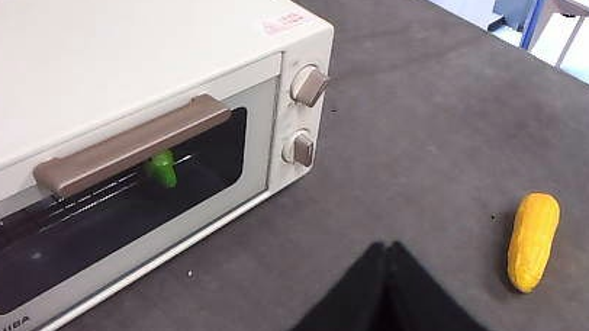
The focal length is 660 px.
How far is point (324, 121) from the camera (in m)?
0.829
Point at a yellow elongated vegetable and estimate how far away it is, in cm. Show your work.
Position in the image: (540, 211)
Opposite edges: (511, 236), (551, 246)
Size in pixels = √((551 − 511)² + (246 − 236)²) = 41 px
Actual size ≈ 4.0 cm
Distance from the camera = focal length × actual size ÷ size in pixels = 660 × 4.0 ÷ 41 = 64.4 cm
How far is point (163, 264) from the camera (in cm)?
60.8
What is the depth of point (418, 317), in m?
0.096
